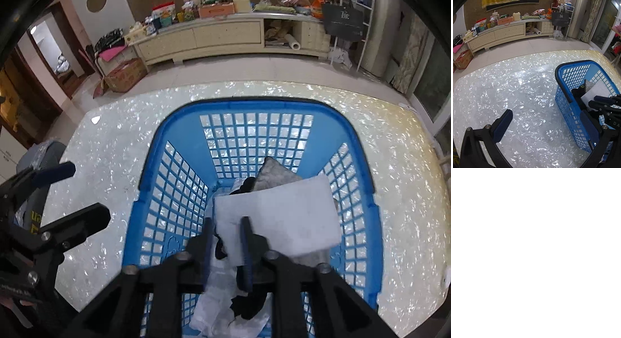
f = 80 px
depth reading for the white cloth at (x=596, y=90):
163 mm.
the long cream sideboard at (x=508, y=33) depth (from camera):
1149 mm.
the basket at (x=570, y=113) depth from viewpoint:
166 mm.
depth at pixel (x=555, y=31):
1406 mm.
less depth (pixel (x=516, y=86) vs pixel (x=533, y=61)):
Pixel (x=516, y=86).
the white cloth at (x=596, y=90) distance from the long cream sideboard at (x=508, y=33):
1509 mm.
